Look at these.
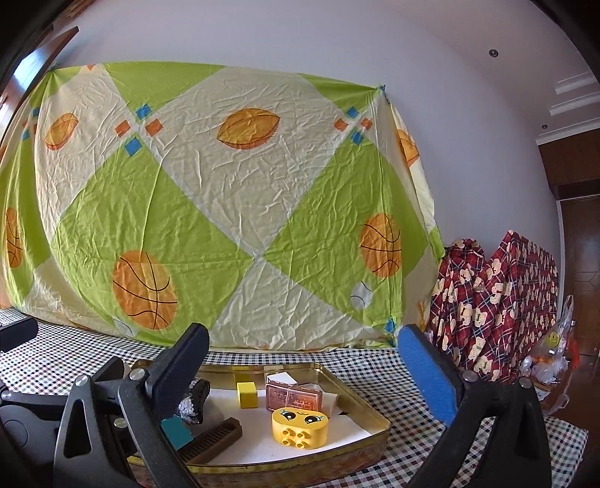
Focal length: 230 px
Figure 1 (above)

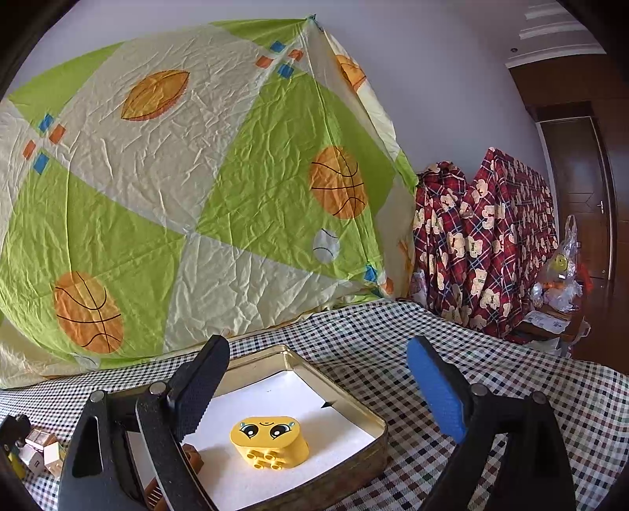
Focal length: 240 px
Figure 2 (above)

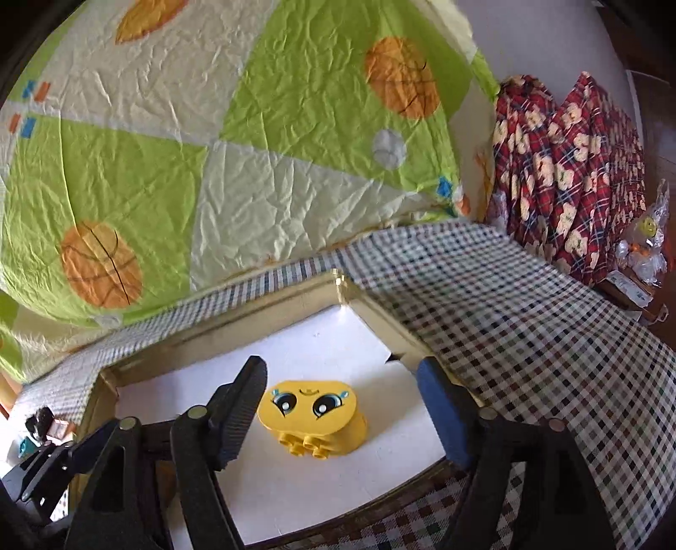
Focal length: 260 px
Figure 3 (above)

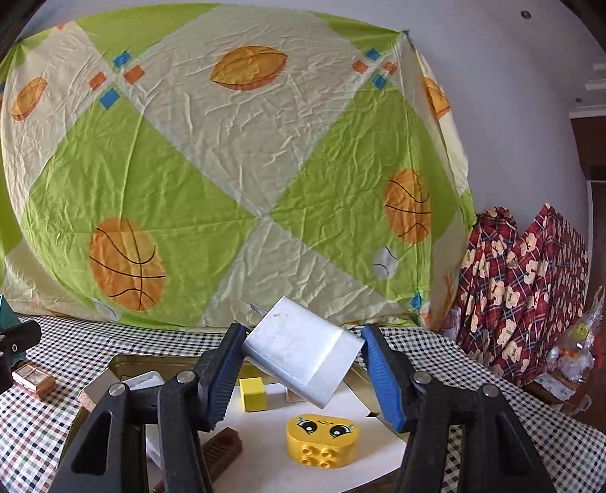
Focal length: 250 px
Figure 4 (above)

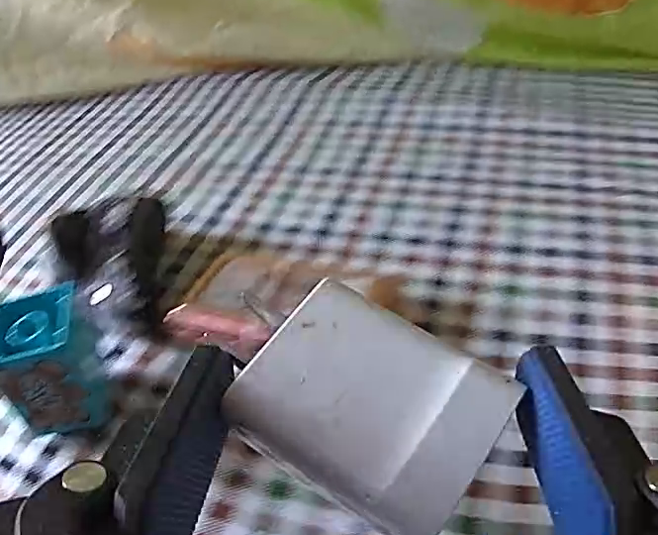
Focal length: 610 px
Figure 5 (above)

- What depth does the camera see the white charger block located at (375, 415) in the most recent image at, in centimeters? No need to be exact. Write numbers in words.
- eleven centimetres
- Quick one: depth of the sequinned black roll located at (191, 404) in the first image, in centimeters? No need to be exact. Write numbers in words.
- eighteen centimetres
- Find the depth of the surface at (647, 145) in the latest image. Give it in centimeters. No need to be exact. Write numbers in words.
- twenty-eight centimetres
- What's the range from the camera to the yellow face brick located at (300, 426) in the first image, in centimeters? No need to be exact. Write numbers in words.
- nineteen centimetres
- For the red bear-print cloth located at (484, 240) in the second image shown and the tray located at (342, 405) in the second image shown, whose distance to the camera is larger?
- the red bear-print cloth
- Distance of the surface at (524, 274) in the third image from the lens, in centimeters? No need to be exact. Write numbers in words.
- twenty-six centimetres
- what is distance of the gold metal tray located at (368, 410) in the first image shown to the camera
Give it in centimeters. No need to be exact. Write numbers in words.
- twenty-two centimetres
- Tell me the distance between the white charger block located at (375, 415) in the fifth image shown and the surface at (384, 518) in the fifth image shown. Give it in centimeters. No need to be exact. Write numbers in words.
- two centimetres
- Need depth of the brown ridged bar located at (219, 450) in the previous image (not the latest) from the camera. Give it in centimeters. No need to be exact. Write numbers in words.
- fourteen centimetres
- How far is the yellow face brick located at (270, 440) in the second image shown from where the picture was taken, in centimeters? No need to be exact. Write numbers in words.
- fifteen centimetres
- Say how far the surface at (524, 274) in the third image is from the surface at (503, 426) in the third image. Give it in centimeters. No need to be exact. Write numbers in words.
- twenty-seven centimetres
